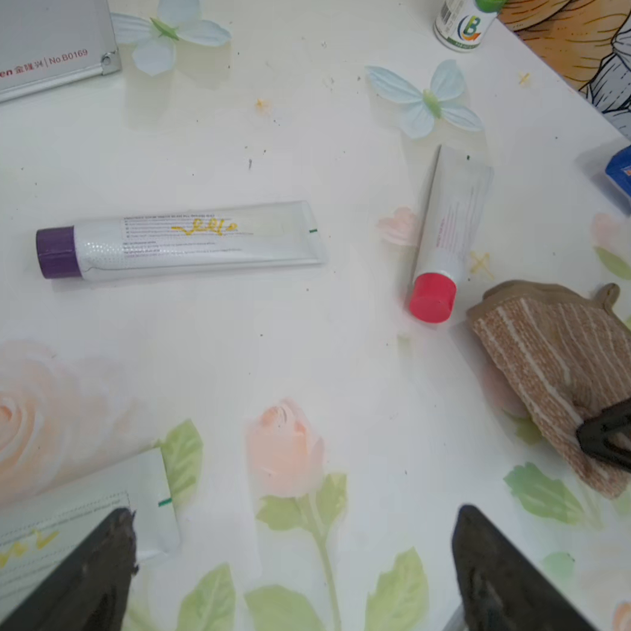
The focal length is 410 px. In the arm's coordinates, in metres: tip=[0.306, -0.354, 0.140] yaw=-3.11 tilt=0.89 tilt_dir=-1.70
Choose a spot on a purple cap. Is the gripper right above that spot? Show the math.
Purple cap: pixel (58, 253)
Spot straight below the gripper: (256, 509)
Error right in the image: about -0.117 m
Error up in the image: about 0.124 m
Image right, in the arm's axes = (cos(yaw), sin(yaw)) = (cos(-3.11), sin(-3.11)) = (-1.000, -0.032)
Image up, in the arm's axes = (-sin(yaw), cos(yaw)) = (0.032, -1.000)
Move = error right * image right + error up * image up = -0.117 * (-1.000, -0.032) + 0.124 * (0.032, -1.000) = (0.121, -0.120) m
Target = tip + move = (0.306, -0.354) + (0.121, -0.120) = (0.427, -0.474) m
Distance to move = sqrt(0.121^2 + (-0.120)^2) = 0.170 m
Lined up (within 0.02 m)? 0.170 >= 0.02, so no
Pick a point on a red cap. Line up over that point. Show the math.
Red cap: pixel (432, 298)
Spot straight below the gripper: (256, 509)
Error right in the image: about 0.107 m
Error up in the image: about 0.114 m
Image right, in the arm's axes = (cos(yaw), sin(yaw)) = (cos(-3.11), sin(-3.11)) = (-1.000, -0.032)
Image up, in the arm's axes = (-sin(yaw), cos(yaw)) = (0.032, -1.000)
Move = error right * image right + error up * image up = 0.107 * (-1.000, -0.032) + 0.114 * (0.032, -1.000) = (-0.103, -0.117) m
Target = tip + move = (0.306, -0.354) + (-0.103, -0.117) = (0.203, -0.471) m
Distance to move = sqrt((-0.103)^2 + (-0.117)^2) = 0.156 m
Already lined up (within 0.02 m)? 0.156 >= 0.02, so no
